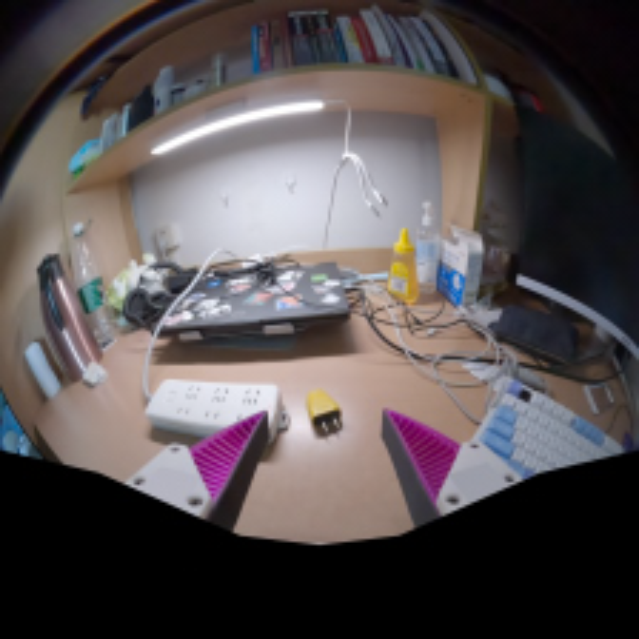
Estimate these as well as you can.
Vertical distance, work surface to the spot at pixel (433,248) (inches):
4.1
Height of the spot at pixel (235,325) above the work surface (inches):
2.2
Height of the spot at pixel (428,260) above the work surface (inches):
2.9
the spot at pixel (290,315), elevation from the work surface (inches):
2.4
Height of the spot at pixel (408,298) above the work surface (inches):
0.6
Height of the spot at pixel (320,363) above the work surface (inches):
0.0
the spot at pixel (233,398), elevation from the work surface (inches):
1.2
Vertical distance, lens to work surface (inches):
9.3
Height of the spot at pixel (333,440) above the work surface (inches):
0.0
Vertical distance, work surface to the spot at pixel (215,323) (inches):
2.3
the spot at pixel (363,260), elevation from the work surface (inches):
1.8
